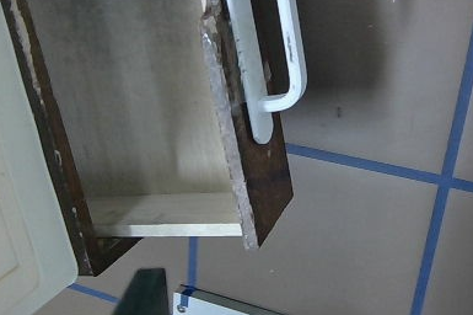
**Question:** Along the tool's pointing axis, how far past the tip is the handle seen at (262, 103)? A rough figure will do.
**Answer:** 19 cm.

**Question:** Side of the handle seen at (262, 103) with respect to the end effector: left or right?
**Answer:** Left.

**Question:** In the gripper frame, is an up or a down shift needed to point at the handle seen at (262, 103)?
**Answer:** Up.

